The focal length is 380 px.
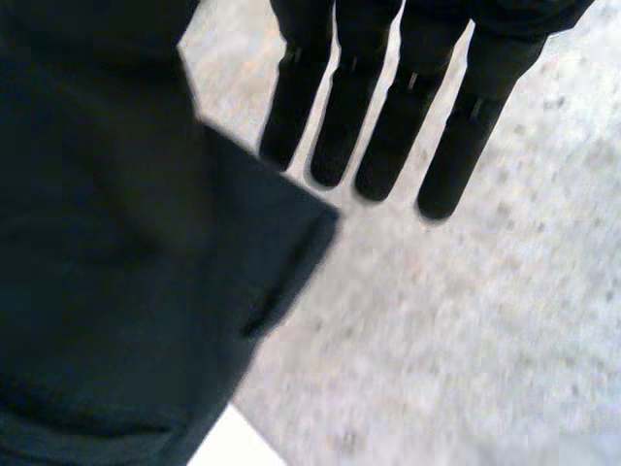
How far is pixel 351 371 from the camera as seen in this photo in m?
0.463

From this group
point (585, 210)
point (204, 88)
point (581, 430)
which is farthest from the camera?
point (204, 88)

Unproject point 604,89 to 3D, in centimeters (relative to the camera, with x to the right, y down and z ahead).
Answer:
(38.2, -18.0, 48.6)

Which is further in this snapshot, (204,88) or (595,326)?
(204,88)

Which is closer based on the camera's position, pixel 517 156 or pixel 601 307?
pixel 601 307

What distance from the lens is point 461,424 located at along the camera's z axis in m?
0.407

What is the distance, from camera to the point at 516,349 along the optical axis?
414mm

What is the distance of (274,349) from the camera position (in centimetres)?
50.5

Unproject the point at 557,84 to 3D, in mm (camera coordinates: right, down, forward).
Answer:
(337, -195, 510)

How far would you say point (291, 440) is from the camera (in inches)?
17.95

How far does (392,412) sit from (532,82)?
1.548ft

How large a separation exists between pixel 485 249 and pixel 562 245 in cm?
8.2

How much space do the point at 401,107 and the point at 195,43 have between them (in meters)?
0.816

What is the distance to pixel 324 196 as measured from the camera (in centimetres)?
56.5

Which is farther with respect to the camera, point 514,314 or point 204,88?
point 204,88

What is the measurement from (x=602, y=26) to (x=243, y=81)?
22.09 inches

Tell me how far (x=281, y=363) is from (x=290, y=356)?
0.015 m

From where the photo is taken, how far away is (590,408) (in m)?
0.376

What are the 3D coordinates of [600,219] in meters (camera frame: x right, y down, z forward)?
(0.335, -0.011, 0.432)

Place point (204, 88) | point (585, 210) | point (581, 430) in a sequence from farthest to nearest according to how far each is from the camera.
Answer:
point (204, 88)
point (585, 210)
point (581, 430)

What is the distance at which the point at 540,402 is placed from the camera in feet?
1.282

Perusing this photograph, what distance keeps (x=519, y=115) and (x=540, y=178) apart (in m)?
0.099

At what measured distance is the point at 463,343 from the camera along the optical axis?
0.434m
